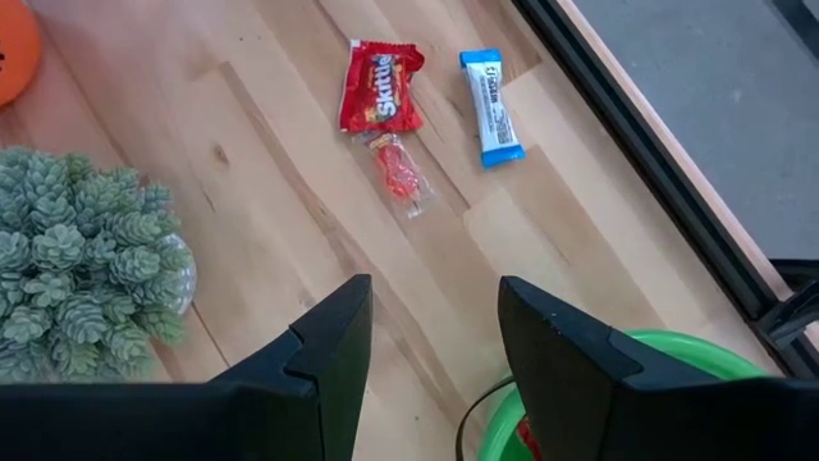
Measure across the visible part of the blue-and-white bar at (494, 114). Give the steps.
True span ≈ 9.3 cm
Opposite edges: (480, 49), (504, 161)
Span in pixels = √((504 - 480)² + (161 - 49)²) = 115 px
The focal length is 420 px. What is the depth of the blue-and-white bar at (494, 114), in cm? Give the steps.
Depth = focal length · true span / span in pixels = 420 · 9.3 / 115 = 34.0 cm
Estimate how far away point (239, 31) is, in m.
0.356
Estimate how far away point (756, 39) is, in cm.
119.2
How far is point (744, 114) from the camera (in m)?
1.170
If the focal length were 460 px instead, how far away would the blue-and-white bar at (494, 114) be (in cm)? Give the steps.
Depth = focal length · true span / span in pixels = 460 · 9.3 / 115 = 37.2 cm
